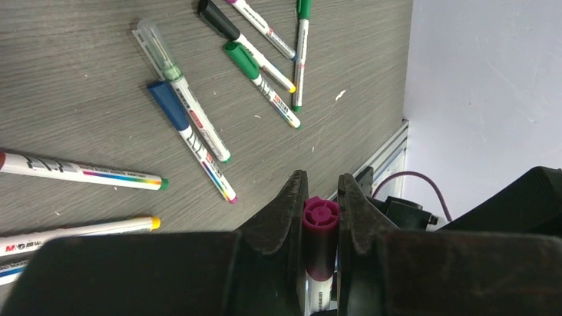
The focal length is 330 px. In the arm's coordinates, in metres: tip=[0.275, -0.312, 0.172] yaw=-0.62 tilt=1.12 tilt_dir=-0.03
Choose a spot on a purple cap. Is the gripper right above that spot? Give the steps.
Purple cap: pixel (319, 237)
Where the gripper would land: (125, 123)
Gap right in the picture ≈ -0.041 m, after correcting for the viewing angle (in raw pixels, the point is right of the landing spot)
Gap up in the picture ≈ 0.004 m
Picture right, in the arm's axes = (cos(yaw), sin(yaw)) = (cos(-0.62), sin(-0.62)) = (0.814, -0.581)
Picture up, in the arm's axes = (-sin(yaw), cos(yaw)) = (0.581, 0.814)
Move = gap right × picture right + gap up × picture up = -0.041 × (0.814, -0.581) + 0.004 × (0.581, 0.814) = (-0.031, 0.027) m
Target = tip + move = (0.275, -0.312) + (-0.031, 0.027) = (0.244, -0.285) m
Distance to move = √((-0.031)² + 0.027²) = 0.041 m
Lined up (within 0.02 m)? 0.041 ≥ 0.02, so no
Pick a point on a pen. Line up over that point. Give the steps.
Pen: pixel (161, 91)
Where the gripper would land: (125, 123)
Gap right in the picture ≈ 0.022 m
Gap up in the picture ≈ 0.019 m
Picture right, in the arm's axes = (cos(yaw), sin(yaw)) = (cos(-0.62), sin(-0.62)) = (0.814, -0.581)
Picture up, in the arm's axes = (-sin(yaw), cos(yaw)) = (0.581, 0.814)
Move = gap right × picture right + gap up × picture up = 0.022 × (0.814, -0.581) + 0.019 × (0.581, 0.814) = (0.029, 0.003) m
Target = tip + move = (0.275, -0.312) + (0.029, 0.003) = (0.304, -0.309) m
Distance to move = √(0.029² + 0.003²) = 0.029 m
Lined up to begin with (within 0.02 m)? 0.029 ≥ 0.02, so no
